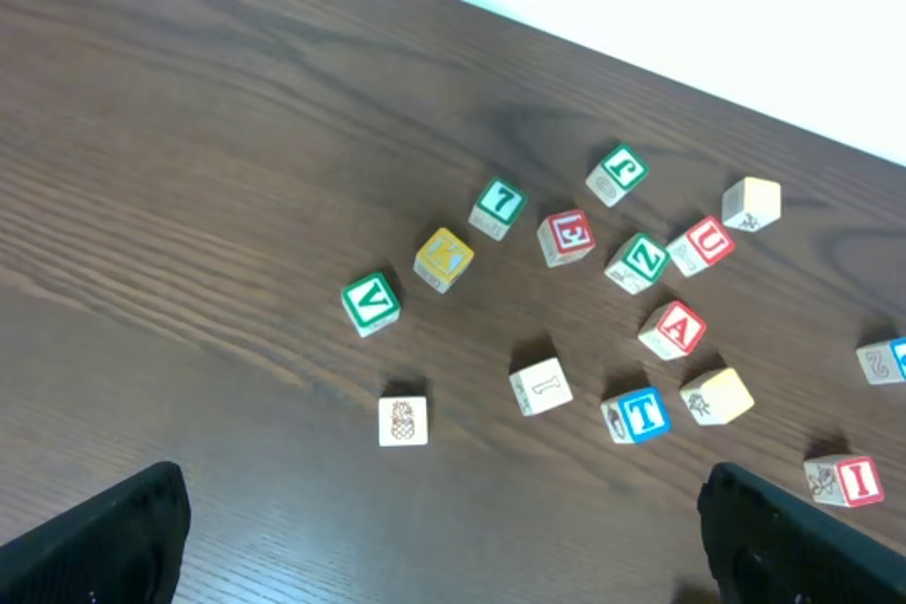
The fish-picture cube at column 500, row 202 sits 39.4 cm from the camera.
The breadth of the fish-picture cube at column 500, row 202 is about 3.0 cm.
